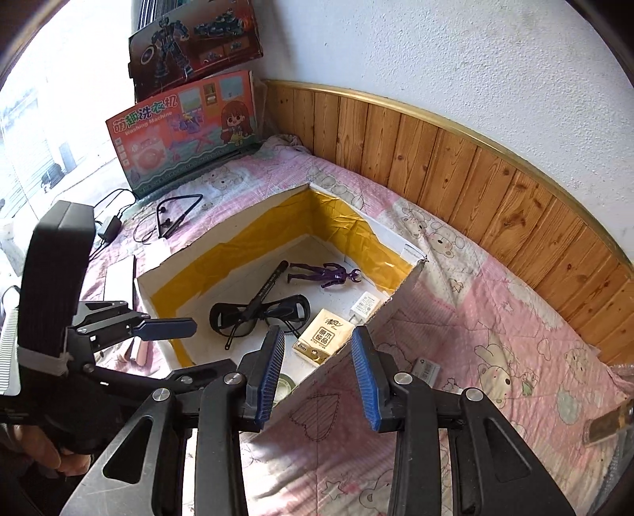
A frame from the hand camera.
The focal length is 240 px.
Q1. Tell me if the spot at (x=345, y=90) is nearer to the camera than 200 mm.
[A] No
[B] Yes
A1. A

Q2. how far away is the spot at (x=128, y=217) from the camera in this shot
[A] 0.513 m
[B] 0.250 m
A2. A

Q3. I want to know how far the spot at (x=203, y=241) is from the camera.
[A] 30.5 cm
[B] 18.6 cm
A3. A

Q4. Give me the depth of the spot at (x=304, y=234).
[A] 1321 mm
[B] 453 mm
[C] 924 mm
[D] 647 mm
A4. B

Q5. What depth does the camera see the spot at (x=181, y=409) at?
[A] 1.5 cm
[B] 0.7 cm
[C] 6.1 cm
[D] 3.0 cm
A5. C

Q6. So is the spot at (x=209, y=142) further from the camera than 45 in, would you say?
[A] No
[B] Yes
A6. A

